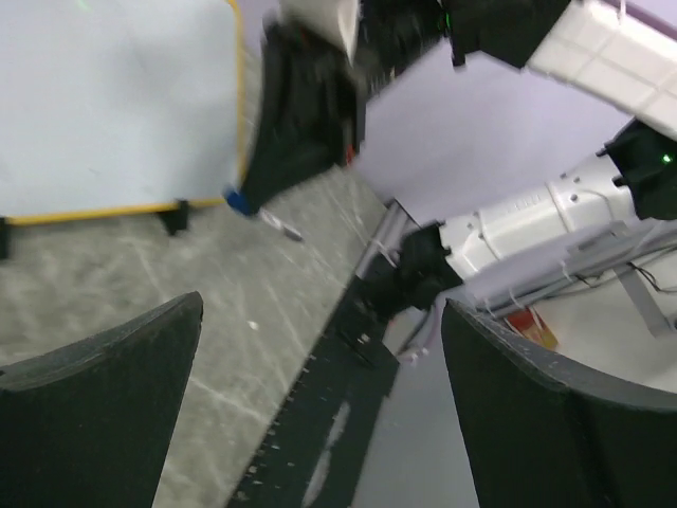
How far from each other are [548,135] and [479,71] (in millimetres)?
156

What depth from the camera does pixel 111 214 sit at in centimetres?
38.3

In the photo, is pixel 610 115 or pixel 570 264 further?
pixel 570 264

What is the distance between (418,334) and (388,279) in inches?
5.76

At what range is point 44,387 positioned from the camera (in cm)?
7.1

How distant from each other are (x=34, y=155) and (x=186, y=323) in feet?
0.860

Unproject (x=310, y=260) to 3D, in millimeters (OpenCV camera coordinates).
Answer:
(-36, 6, 557)

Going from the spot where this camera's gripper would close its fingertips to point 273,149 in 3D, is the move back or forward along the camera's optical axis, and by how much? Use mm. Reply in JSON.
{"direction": "forward", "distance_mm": 140}

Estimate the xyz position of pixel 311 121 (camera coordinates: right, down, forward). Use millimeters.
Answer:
(-17, -92, 281)

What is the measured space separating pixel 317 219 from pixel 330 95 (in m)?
0.353

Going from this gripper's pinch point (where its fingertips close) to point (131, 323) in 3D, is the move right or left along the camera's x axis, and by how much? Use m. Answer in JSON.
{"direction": "left", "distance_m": 0.050}

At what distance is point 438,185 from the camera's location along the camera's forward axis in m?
0.787

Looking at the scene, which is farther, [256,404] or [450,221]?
[450,221]

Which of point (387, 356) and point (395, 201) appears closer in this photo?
point (387, 356)

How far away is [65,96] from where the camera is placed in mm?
314

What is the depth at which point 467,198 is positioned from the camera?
78.1 cm

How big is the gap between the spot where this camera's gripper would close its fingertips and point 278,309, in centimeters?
33.5

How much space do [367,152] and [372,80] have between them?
0.518 metres

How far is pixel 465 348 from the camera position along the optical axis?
11.9cm

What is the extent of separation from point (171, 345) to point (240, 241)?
0.369 metres

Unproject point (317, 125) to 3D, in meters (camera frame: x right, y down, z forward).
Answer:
(-0.014, -0.092, 0.291)

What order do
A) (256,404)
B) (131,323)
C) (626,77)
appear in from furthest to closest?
1. (256,404)
2. (626,77)
3. (131,323)

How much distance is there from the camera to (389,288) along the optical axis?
0.555 m

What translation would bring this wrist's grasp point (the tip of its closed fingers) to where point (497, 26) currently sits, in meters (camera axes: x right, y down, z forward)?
(0.117, -0.176, 0.134)

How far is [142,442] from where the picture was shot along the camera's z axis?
106 mm

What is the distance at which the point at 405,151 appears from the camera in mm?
771

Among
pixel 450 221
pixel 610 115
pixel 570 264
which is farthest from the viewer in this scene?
pixel 570 264
